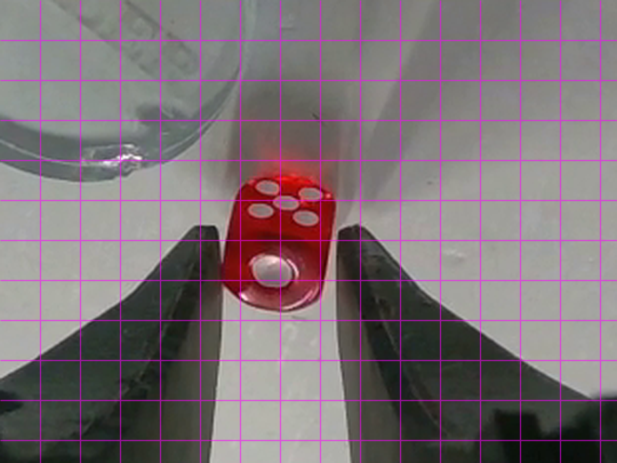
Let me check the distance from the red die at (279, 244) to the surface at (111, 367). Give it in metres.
0.06 m
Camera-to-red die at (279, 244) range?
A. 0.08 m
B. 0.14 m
B
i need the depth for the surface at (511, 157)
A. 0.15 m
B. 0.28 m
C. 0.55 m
A
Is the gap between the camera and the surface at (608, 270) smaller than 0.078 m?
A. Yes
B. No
B
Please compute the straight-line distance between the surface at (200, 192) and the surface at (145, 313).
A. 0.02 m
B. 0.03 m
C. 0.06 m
C
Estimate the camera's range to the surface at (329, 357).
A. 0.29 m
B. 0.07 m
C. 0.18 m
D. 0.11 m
C
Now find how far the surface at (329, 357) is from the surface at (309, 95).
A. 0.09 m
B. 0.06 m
B
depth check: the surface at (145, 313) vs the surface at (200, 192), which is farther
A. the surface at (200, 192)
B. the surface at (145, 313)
A
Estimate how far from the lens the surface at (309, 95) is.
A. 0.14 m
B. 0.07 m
A
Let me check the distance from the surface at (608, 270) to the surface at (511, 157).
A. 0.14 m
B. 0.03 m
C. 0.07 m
B
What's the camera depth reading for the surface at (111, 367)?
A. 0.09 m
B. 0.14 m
A
